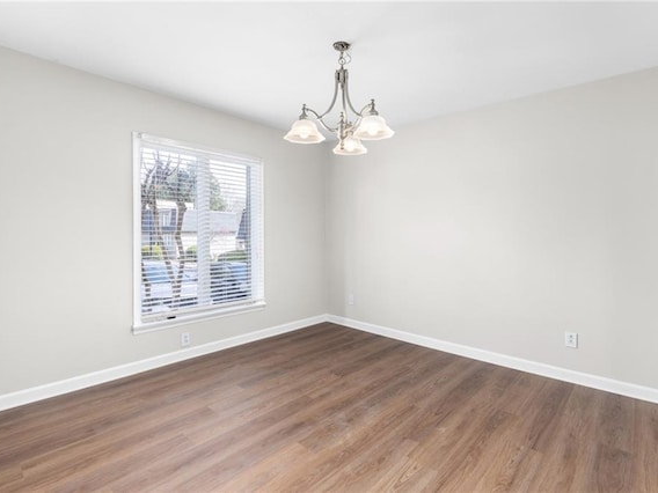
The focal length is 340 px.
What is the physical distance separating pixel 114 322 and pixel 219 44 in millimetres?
2459

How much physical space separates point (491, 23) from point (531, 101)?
133 centimetres

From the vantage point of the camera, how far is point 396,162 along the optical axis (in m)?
4.13

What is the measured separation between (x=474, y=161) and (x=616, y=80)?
125cm

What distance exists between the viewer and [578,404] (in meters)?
2.53

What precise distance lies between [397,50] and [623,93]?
1896 millimetres

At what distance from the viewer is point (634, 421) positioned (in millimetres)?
2275

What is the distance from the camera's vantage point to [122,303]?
3.15 meters

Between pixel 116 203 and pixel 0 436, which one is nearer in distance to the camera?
pixel 0 436

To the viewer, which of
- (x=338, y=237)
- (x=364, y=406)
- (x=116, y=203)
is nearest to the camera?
(x=364, y=406)

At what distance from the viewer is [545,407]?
249cm

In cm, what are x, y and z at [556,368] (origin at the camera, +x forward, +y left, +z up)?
(300, -206, -110)

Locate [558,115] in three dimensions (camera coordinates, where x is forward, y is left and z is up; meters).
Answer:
(2.96, -2.05, 1.17)

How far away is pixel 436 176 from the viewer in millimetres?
3781

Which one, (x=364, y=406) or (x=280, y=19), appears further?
(x=364, y=406)

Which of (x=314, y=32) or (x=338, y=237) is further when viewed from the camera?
(x=338, y=237)

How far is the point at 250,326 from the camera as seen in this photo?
414cm

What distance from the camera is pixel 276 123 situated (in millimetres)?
4111

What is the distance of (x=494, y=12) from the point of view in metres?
2.00

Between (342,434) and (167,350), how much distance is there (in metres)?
2.09

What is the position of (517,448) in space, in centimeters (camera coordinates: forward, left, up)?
(203, -114, -123)

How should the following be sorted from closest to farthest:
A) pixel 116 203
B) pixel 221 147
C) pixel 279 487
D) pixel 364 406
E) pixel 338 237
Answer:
pixel 279 487, pixel 364 406, pixel 116 203, pixel 221 147, pixel 338 237

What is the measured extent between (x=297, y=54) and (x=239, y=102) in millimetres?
1164
